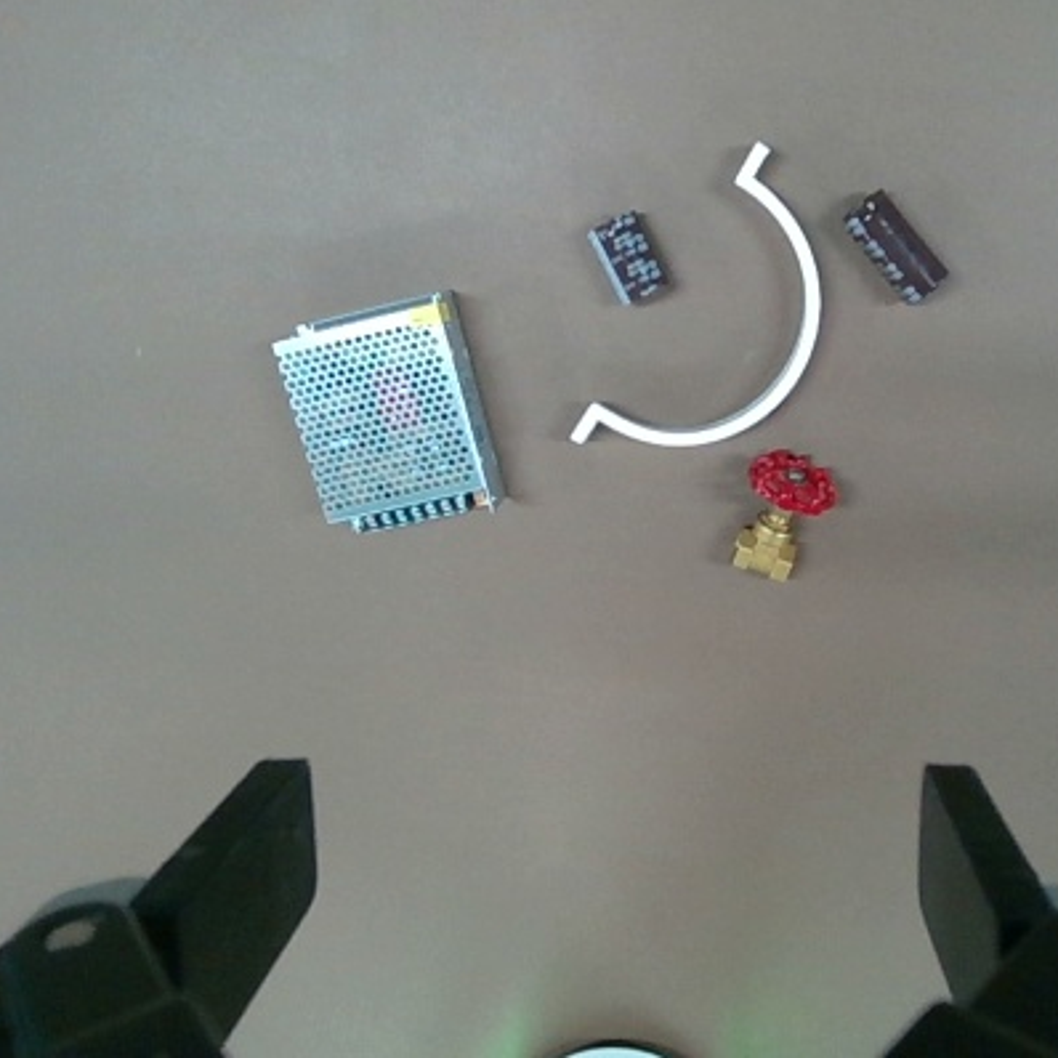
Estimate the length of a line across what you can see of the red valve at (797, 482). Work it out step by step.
Physical size ≈ 5.0 cm
Endpoints: (750, 482), (833, 482)
Size in the image = 833 - 750 = 83 px
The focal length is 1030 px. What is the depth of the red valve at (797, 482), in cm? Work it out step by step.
Distance = focal length × physical size / size in the image = 1030 × 5.0 / 83 = 62.0 cm
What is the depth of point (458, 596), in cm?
64.5
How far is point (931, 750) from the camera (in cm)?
65.1
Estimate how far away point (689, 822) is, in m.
0.668
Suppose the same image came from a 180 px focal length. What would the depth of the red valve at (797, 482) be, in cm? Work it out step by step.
Distance = focal length × physical size / size in the image = 180 × 5.0 / 83 = 10.8 cm
